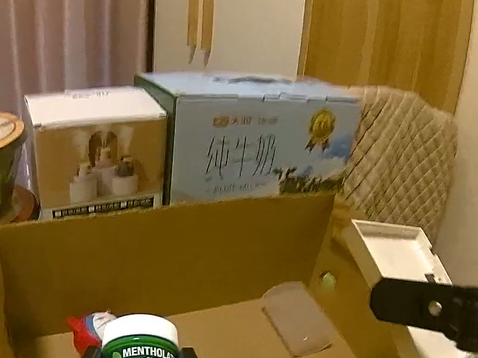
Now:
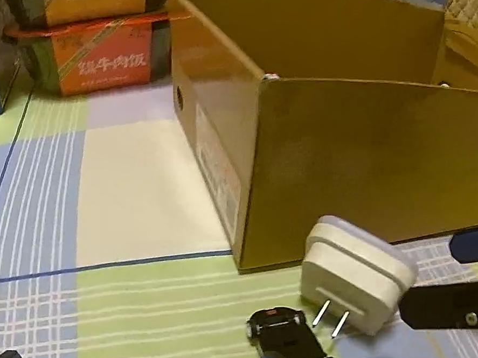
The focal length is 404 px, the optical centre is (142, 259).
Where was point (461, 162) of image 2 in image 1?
out of view
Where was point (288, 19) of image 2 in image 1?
[125, 247]
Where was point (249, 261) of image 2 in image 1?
out of view
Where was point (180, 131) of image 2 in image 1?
out of view
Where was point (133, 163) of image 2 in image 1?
out of view
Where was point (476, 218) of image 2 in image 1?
out of view
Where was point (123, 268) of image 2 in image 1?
out of view
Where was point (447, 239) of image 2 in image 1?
out of view
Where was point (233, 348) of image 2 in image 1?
out of view
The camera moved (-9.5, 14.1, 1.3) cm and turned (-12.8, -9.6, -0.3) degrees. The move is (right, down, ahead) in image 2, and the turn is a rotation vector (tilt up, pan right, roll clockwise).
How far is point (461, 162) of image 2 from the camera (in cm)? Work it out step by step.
Match in image 1: out of view, so can't triangulate
Depth by eye ≈ 19.3 cm
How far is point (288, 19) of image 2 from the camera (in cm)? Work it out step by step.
Match in image 1: (125, 247)
Lens distortion: too large to triangulate
Depth by eye ≈ 31.1 cm
